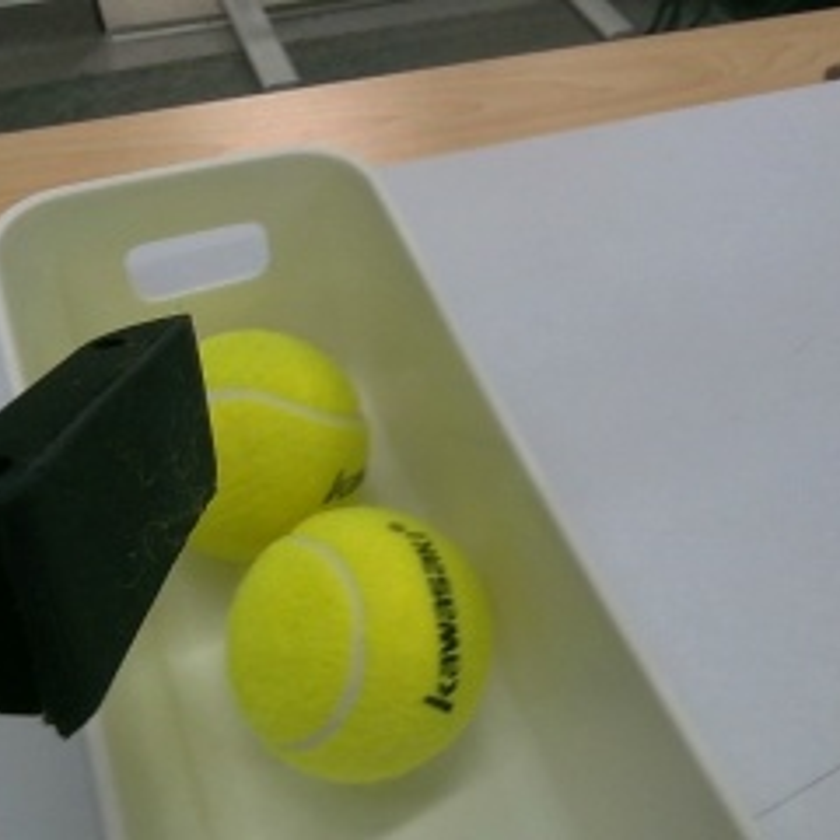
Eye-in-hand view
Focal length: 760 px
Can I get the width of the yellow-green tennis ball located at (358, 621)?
0.06 m.

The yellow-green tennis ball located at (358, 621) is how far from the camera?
0.17 m.

